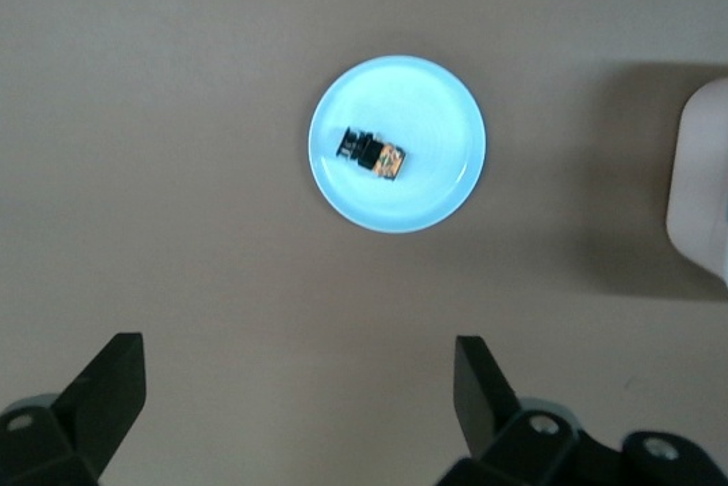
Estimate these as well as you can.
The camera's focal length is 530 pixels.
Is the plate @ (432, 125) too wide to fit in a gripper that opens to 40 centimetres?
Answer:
Nope
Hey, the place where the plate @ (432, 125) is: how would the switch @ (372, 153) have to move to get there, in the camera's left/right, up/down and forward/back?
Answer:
6.6 centimetres to the right, 3.0 centimetres up and 2.3 centimetres forward
